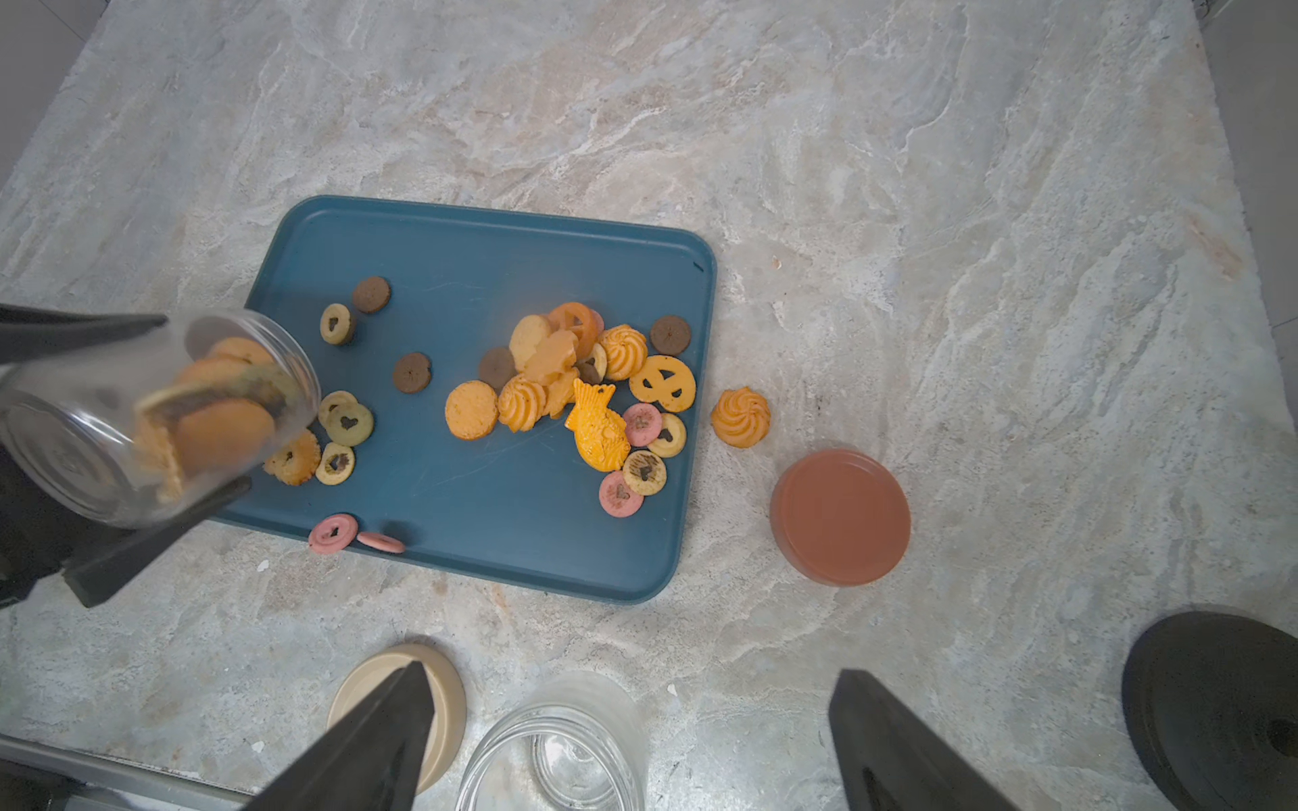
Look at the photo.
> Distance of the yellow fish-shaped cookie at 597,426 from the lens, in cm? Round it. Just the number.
31
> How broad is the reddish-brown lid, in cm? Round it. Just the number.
9
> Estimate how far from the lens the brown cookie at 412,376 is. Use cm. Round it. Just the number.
36
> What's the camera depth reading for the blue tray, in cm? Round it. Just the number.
33
